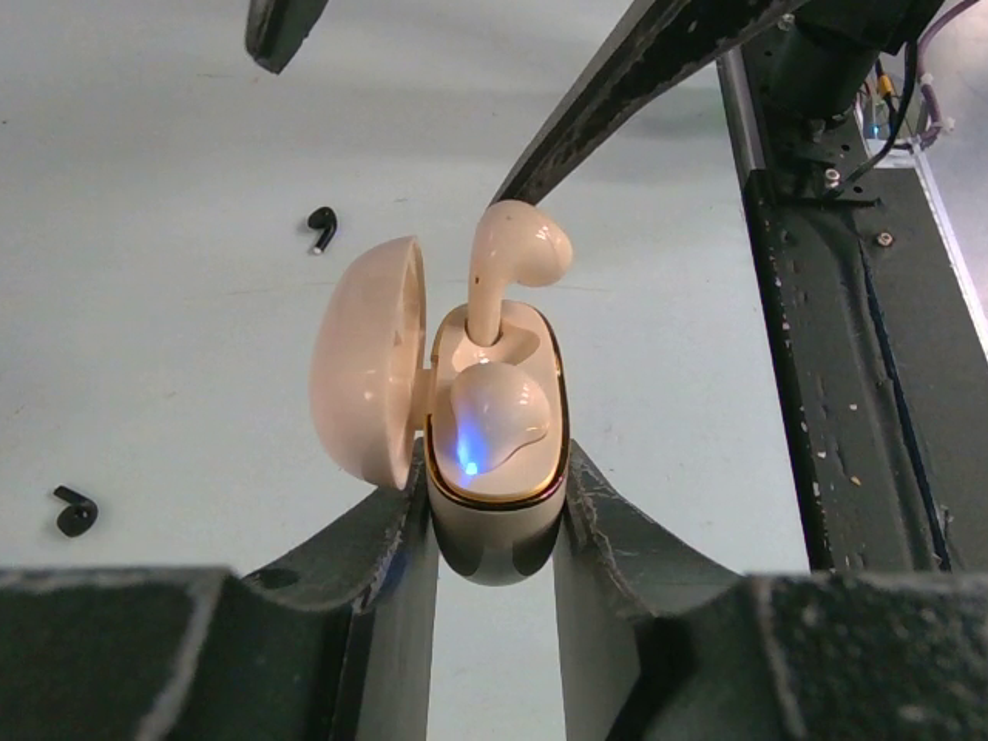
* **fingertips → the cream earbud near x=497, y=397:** 0.053 meters.
